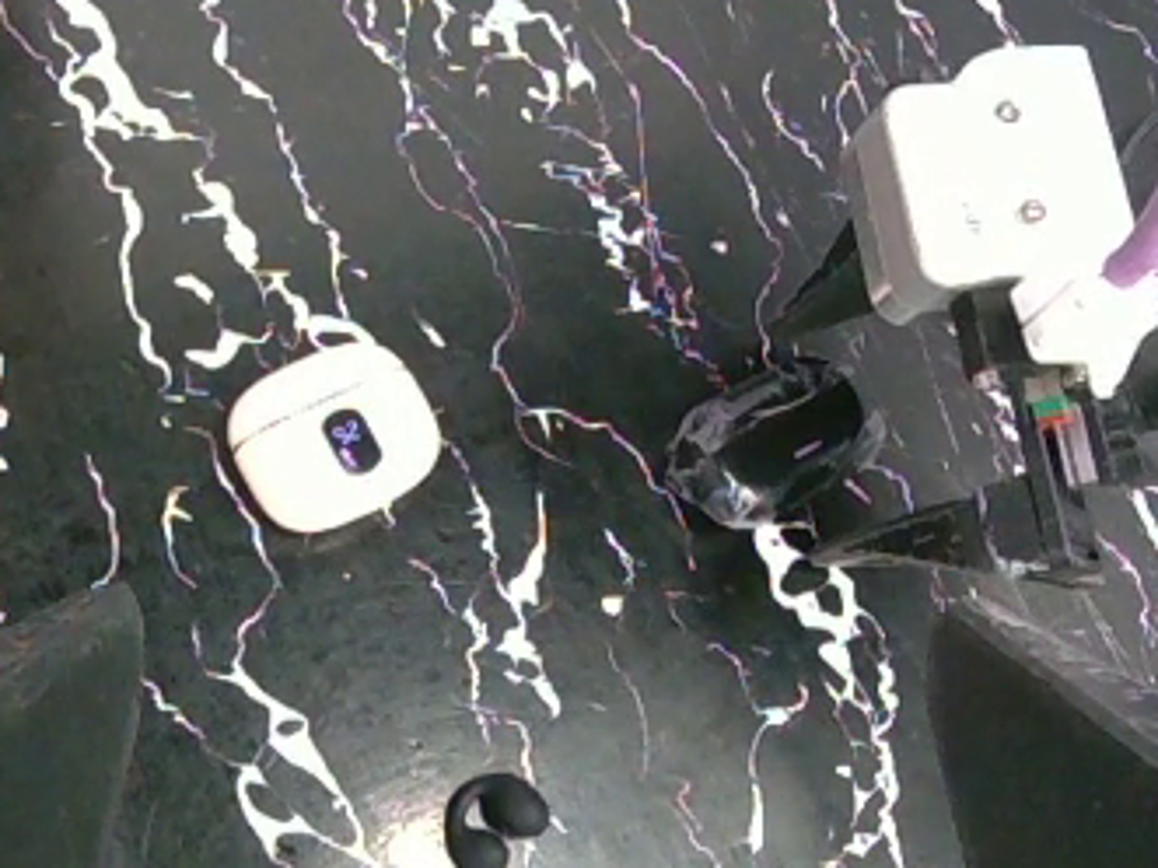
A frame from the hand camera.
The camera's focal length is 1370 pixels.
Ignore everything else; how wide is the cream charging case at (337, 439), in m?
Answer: 0.053 meters
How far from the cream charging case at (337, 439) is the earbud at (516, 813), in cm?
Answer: 10.9 centimeters
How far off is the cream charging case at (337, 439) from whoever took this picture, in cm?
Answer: 36.1 centimeters
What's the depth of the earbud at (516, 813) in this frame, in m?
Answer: 0.358 meters
